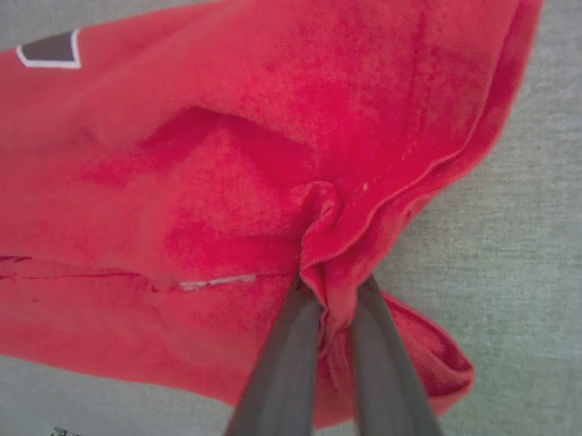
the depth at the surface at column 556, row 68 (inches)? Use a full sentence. In this image, the depth of the surface at column 556, row 68 is roughly 2.7 in.
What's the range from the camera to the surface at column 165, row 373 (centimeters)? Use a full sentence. The depth of the surface at column 165, row 373 is 12.9 cm.
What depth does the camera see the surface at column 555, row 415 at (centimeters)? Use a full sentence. From where the picture was taken, the surface at column 555, row 415 is about 7.8 cm away.
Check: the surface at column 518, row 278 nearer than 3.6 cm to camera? Nope.
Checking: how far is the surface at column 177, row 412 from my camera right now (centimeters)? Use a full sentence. Relative to the camera, the surface at column 177, row 412 sits at a depth of 13.9 cm.
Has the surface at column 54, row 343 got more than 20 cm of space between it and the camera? Nope.
